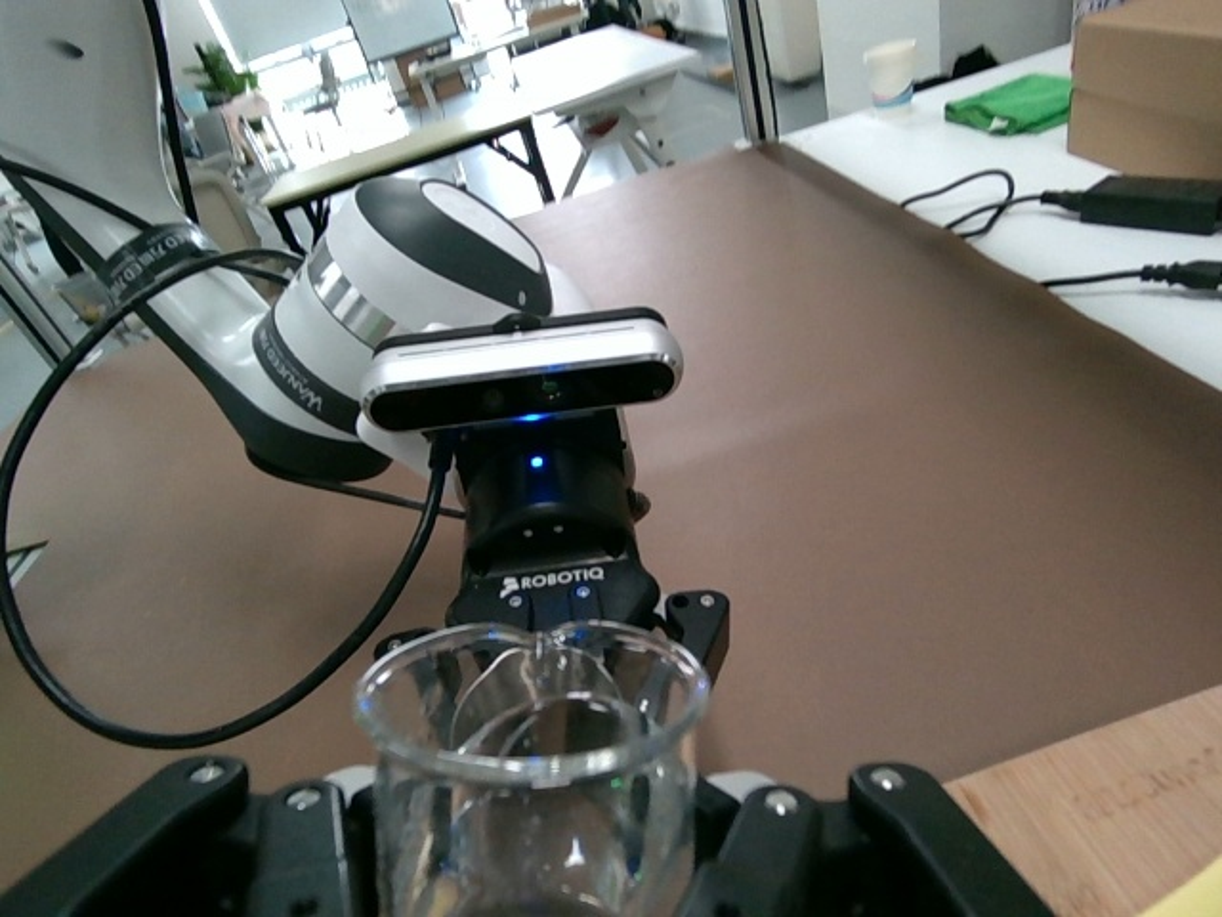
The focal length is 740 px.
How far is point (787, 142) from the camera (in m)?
1.12
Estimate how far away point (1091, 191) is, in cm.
66.8
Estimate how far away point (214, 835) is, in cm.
10.0
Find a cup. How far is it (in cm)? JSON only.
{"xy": [537, 778], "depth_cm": 10.6}
